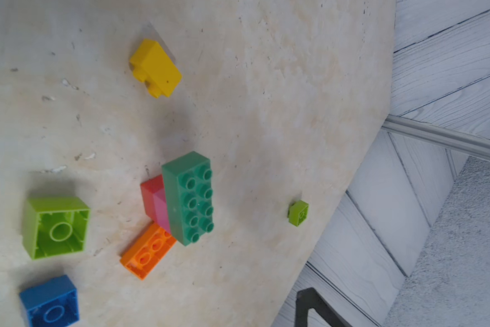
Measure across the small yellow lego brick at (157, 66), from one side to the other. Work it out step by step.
Real size ≈ 2.6 cm
Opposite edges: (141, 81), (168, 57)
Apparent size = √((168 - 141)² + (81 - 57)²) = 36 px
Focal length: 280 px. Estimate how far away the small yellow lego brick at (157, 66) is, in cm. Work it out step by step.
Depth = focal length × real size / apparent size = 280 × 2.6 / 36 = 20.2 cm
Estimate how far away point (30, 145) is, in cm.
17.0
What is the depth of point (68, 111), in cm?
17.9
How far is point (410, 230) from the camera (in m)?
0.689
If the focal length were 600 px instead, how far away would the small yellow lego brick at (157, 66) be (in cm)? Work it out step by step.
Depth = focal length × real size / apparent size = 600 × 2.6 / 36 = 43.3 cm
